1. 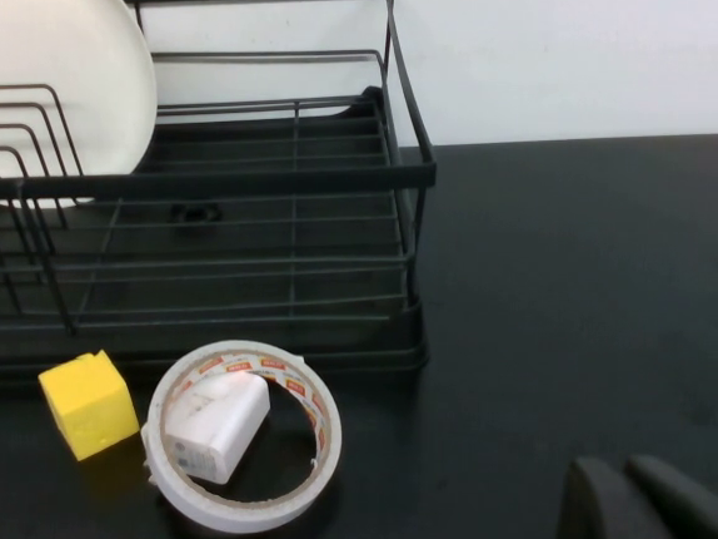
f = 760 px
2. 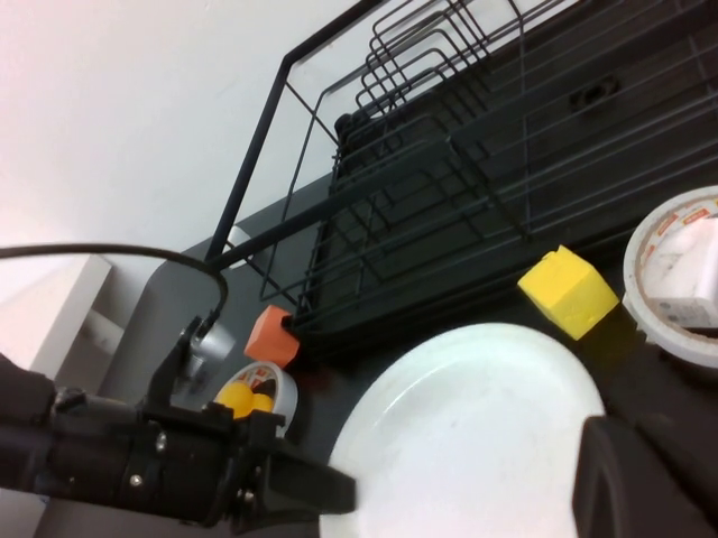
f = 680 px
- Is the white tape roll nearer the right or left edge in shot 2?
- Right
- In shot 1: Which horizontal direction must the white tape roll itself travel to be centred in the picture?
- Right
